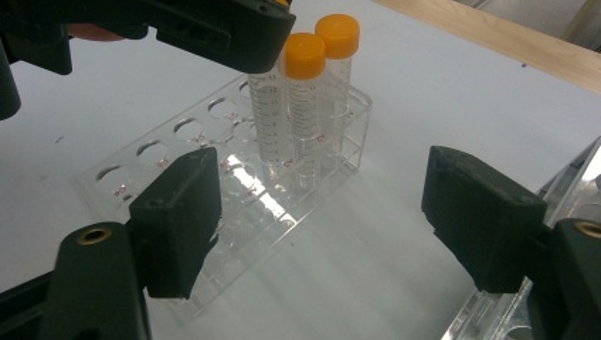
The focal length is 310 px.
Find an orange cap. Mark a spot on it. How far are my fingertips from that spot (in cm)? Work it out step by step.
Where the fingertips would meet: pixel (324, 187), depth ≈ 11.2 cm
Orange cap: pixel (336, 27), depth ≈ 14.1 cm
Ahead = object depth - fingertip depth = 14.1 - 11.2 = 2.9 cm
Right of the fingertips ≈ 0.8 cm
Down from the fingertips ≈ -7.2 cm
Total distance = sqrt(ahead^2 + right^2 + down^2) = sqrt(2.9^2 + 0.8^2 + (-7.2)^2) = 7.8 cm
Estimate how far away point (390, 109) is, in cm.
27.5
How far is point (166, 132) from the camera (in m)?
0.180
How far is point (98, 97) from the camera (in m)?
0.303
